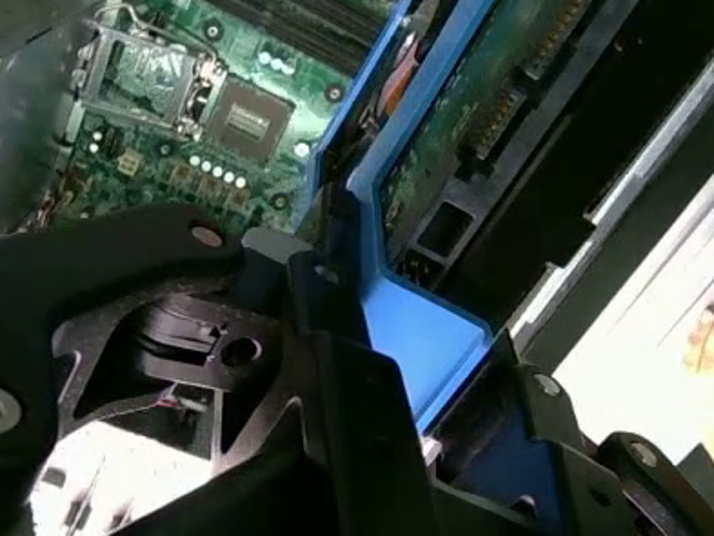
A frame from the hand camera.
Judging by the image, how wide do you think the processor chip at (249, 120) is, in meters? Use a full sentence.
From the image, the width of the processor chip at (249, 120) is estimated at 0.040m.
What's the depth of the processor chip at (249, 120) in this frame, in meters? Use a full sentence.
Relative to the camera, the processor chip at (249, 120) sits at a depth of 0.416m.
